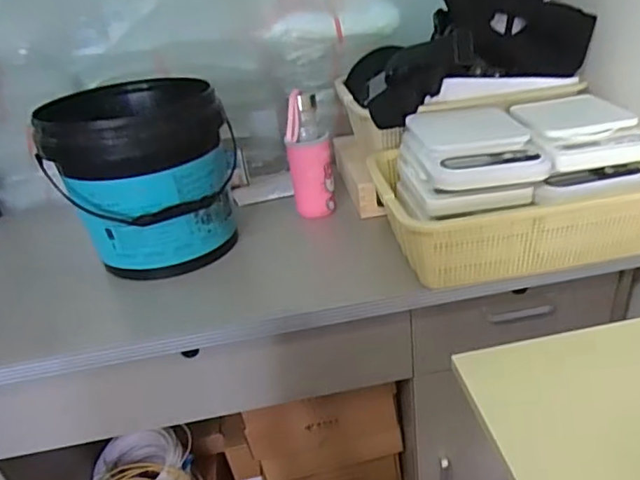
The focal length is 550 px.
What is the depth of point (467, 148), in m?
0.691
